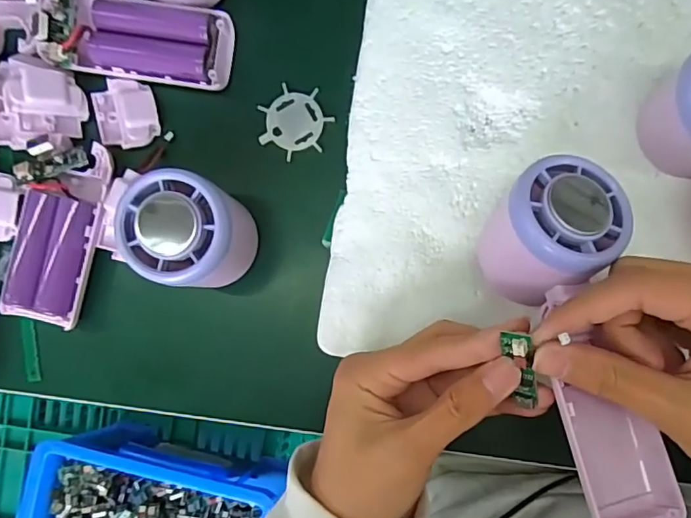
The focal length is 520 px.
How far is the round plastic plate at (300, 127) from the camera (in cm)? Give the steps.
Opposite edges: (286, 84), (287, 162)
Actual size ≈ 4.5 cm
Size in the image = √((287 - 286)² + (162 - 84)²) = 78 px
Distance from the camera = focal length × actual size / size in the image = 520 × 4.5 / 78 = 30.0 cm
